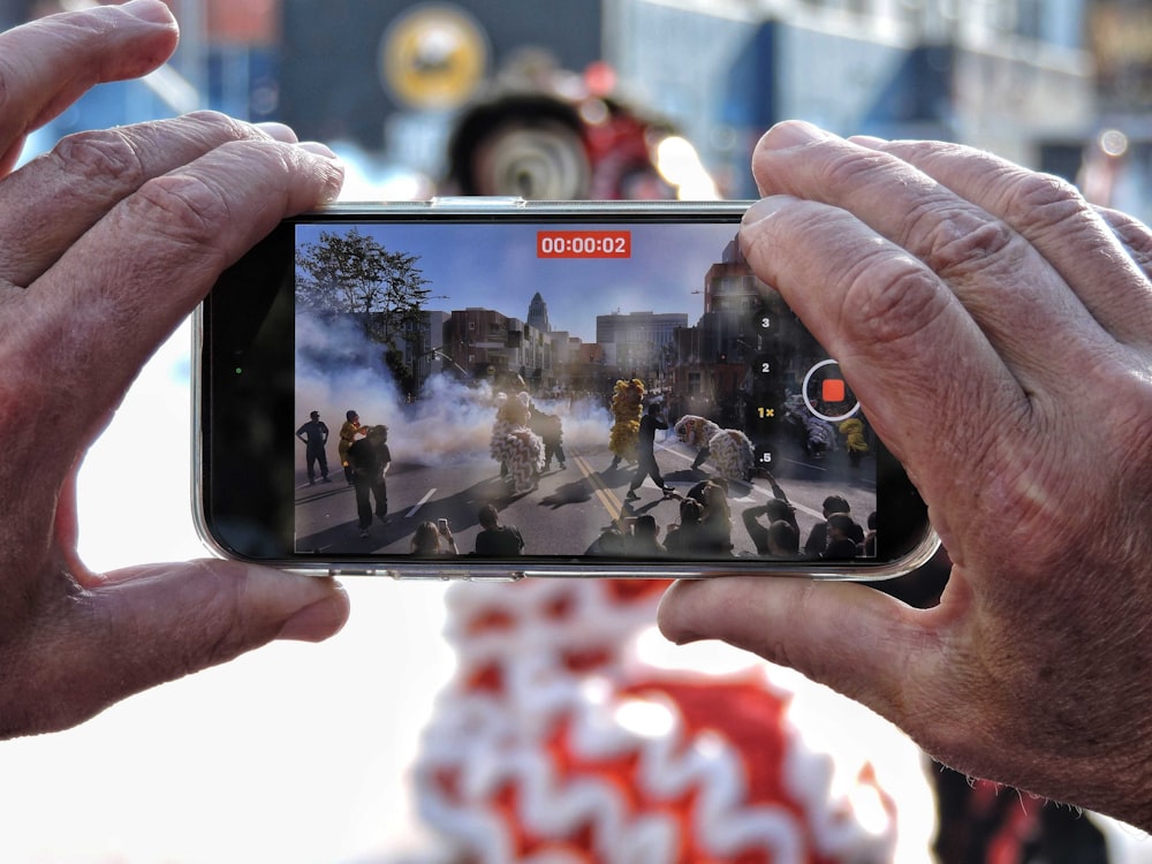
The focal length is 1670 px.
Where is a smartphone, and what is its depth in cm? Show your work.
Pixel: (533, 400)
Edges: (194, 365), (902, 469)
Size in pixels = sqrt((902 - 194)**2 + (469 - 365)**2) = 716 px
Physical size ~ 14.6 cm
Distance from the camera = focal length * physical size / size in pixels = 1670 * 14.6 / 716 = 34.1 cm
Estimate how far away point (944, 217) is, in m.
0.297
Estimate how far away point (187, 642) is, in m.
0.317
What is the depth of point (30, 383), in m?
0.294
